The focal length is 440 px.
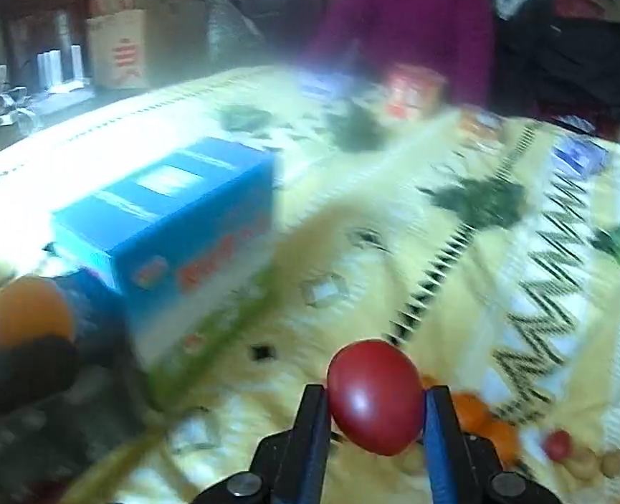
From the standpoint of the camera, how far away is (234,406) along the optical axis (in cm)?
31.7

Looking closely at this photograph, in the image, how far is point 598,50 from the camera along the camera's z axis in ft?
3.403

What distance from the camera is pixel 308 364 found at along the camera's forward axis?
35.8cm

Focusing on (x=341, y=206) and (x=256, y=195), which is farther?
(x=341, y=206)

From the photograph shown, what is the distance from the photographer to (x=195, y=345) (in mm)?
336

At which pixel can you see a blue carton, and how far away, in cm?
[168, 242], 27.4 cm

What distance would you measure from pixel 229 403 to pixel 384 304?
0.177 meters

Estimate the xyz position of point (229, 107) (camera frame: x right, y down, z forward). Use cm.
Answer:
(-16.5, -28.6, 83.7)

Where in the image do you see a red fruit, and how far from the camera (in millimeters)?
[373,397], 107 millimeters

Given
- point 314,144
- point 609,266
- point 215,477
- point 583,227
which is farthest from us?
point 314,144

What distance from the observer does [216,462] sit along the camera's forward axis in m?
0.272

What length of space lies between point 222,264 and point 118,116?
0.700m

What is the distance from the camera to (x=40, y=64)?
1362mm

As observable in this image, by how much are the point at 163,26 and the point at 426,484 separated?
1782mm

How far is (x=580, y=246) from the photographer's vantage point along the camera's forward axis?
547mm

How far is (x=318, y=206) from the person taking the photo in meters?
0.564

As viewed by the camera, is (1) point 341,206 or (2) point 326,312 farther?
(1) point 341,206

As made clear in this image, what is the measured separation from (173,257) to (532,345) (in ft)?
1.098

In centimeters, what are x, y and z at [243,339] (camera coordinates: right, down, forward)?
(-6.0, 7.6, 38.5)
